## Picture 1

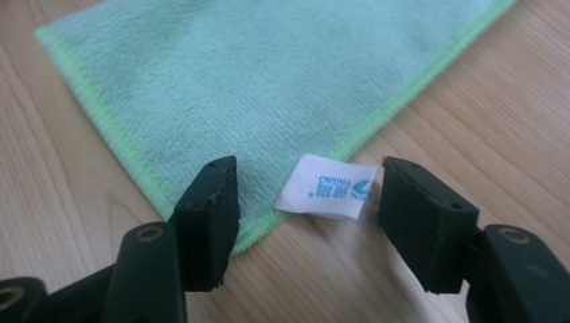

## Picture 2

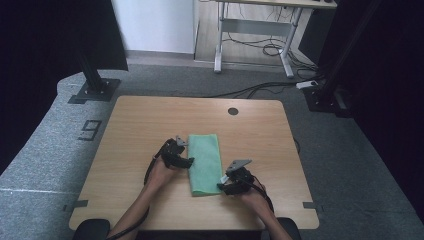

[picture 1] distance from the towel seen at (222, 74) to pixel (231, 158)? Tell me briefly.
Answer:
The towel seen at (222, 74) and pixel (231, 158) are 43 mm apart.
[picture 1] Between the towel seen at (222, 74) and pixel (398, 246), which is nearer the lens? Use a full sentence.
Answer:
Looking at pixel (398, 246) and the towel seen at (222, 74), what sits nearer the lens is pixel (398, 246).
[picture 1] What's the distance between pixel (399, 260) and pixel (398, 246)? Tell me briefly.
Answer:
As the crow flies, pixel (399, 260) to pixel (398, 246) is 25 mm.
